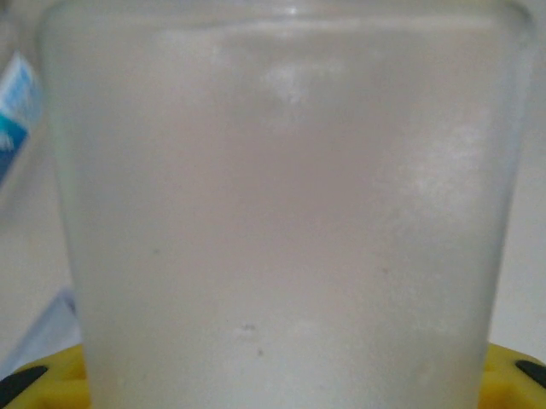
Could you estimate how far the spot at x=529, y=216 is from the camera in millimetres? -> 253 mm
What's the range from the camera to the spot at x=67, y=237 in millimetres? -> 200 mm
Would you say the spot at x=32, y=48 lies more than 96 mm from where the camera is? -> Yes
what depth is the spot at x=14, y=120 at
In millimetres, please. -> 180 mm
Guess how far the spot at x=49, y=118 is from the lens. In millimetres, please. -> 210 mm
